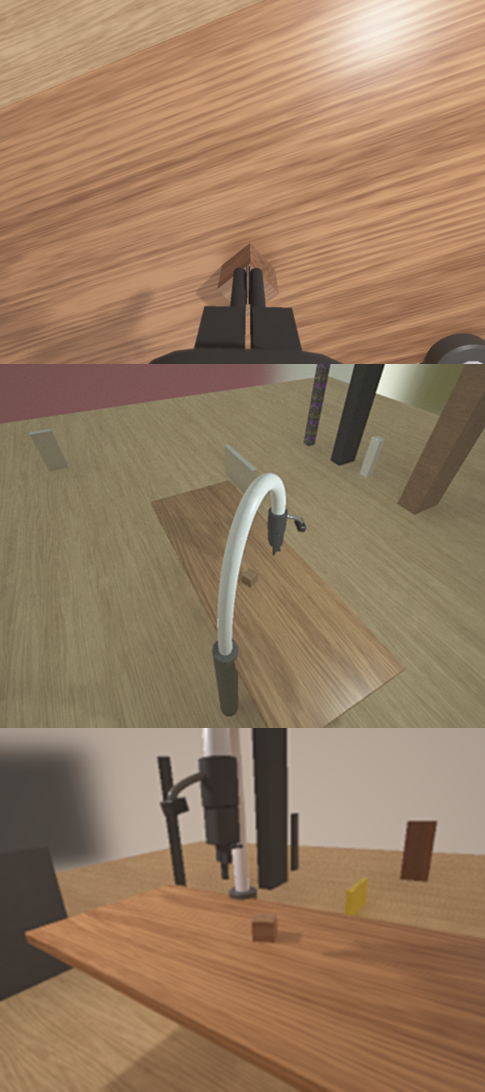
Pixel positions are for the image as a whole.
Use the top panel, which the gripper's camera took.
How far is the spot at (233,83) from me, looking through this camera?
(A) 21.5 inches (B) 2.4 inches (C) 10.4 inches (D) 5.0 inches
Answer: (C)
What's the range from the camera to the spot at (35,271)?
(A) 8.9 inches (B) 17.9 inches (C) 12.6 inches (D) 6.3 inches
Answer: (C)
Quick one: depth of the spot at (146,167)?
(A) 11.3 inches (B) 22.1 inches (C) 5.8 inches (D) 43.4 inches
Answer: (A)
Looking at this photo, what's the depth of the cube at (251,260)?
(A) 6.1 inches (B) 10.5 inches
Answer: (B)
Which of the spot at (470,297) and the spot at (436,92) is at the front, depth-wise?
(A) the spot at (470,297) (B) the spot at (436,92)
Answer: (B)
Tell me if the spot at (86,342) is nearer to the camera than 24 inches.
(A) Yes (B) No
Answer: (A)
Measure the cube at (251,260) to the spot at (146,167), straight line.
(A) 11.8 inches (B) 6.5 inches
Answer: (B)
